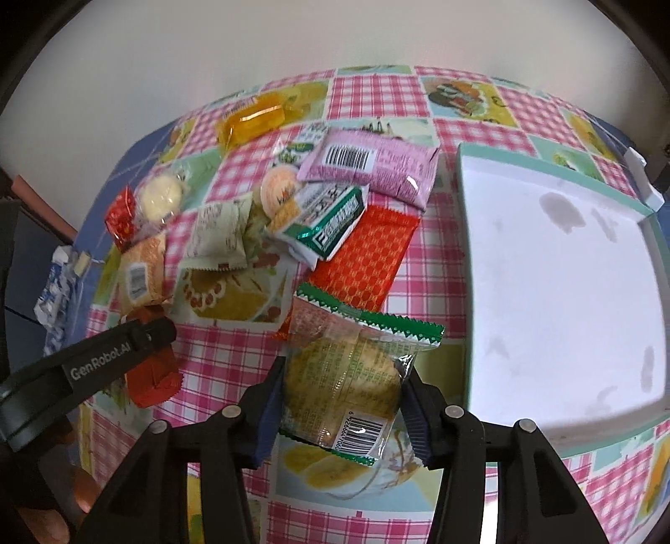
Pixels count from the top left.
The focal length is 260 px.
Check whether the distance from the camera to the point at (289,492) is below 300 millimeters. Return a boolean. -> true
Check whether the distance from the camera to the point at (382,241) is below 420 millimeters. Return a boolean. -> true
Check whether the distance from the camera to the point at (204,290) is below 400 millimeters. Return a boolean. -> true
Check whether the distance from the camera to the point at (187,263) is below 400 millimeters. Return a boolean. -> true
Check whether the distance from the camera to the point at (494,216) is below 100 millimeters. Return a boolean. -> false
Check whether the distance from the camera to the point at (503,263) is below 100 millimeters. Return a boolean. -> false
